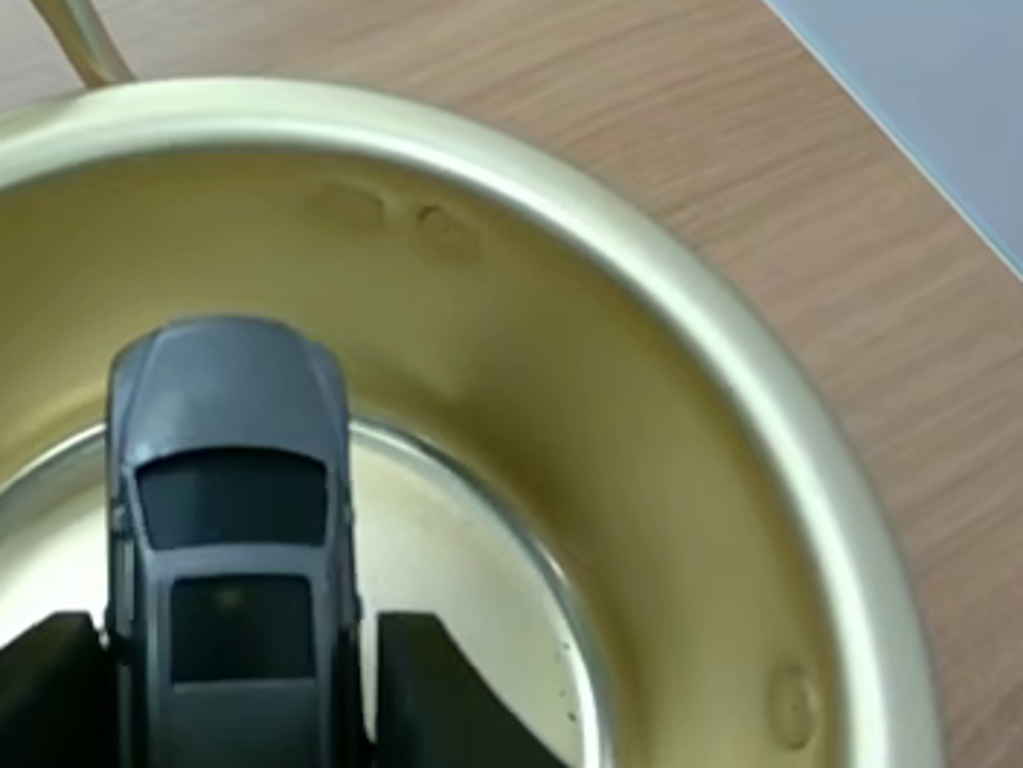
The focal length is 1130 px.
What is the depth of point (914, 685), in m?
0.132
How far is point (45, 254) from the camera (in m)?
0.171
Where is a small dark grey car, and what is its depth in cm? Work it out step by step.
Pixel: (236, 647)
Edge pixels: (108, 642), (358, 642)
Apparent span = 358 - 108 = 250 px
True span: about 2.5 cm
Distance from the camera = focal length * true span / apparent span = 1130 * 2.5 / 250 = 11.3 cm
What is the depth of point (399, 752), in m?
0.091
